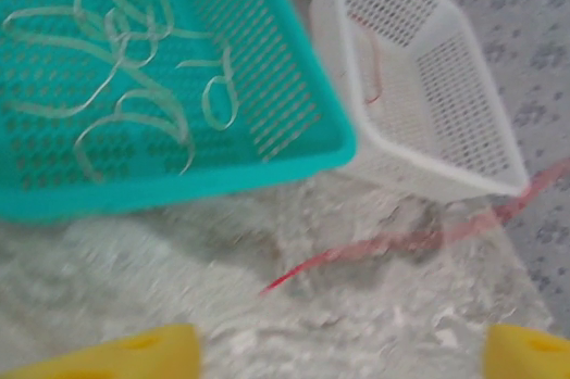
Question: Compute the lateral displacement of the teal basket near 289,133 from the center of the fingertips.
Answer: 4.5 centimeters to the left.

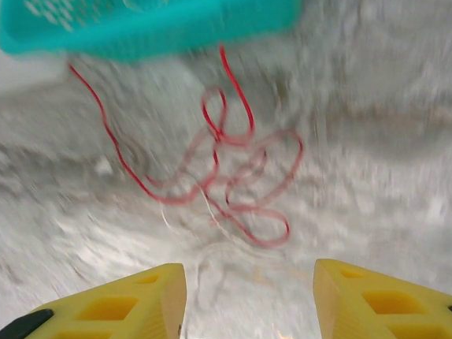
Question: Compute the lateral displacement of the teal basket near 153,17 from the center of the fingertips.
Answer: 5.7 centimeters to the left.

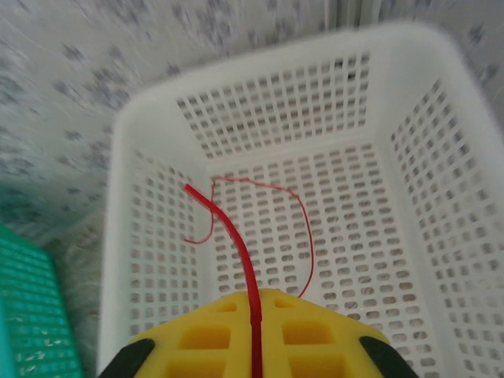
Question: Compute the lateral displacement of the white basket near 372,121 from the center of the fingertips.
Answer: 11.3 centimeters to the right.

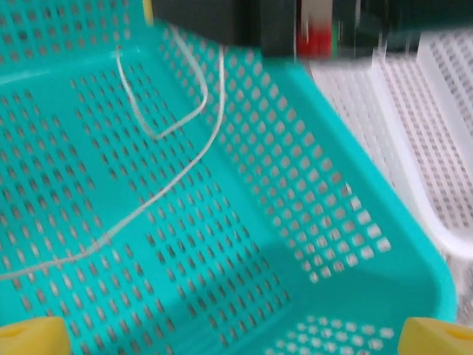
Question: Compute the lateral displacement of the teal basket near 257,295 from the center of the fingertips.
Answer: 2.0 centimeters to the right.

